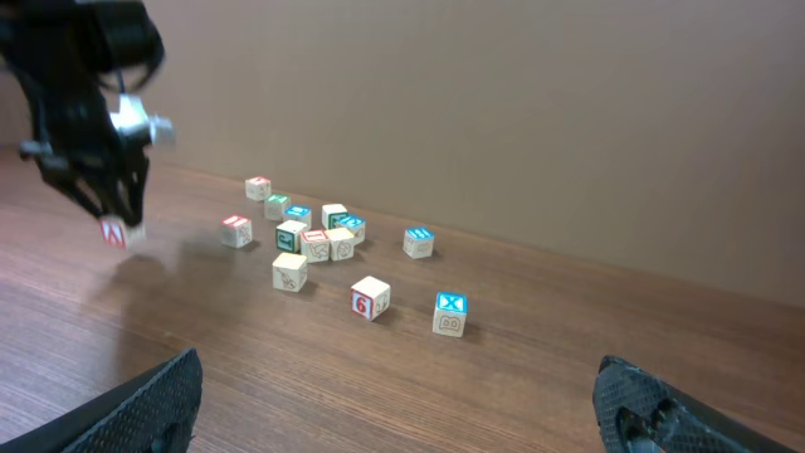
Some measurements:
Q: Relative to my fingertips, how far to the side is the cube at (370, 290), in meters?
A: left 0.030 m
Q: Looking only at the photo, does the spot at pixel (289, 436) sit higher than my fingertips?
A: no
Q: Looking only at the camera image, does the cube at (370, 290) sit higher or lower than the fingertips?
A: higher
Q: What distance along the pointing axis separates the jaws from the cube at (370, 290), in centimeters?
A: 27.7 cm
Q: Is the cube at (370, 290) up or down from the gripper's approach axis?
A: down
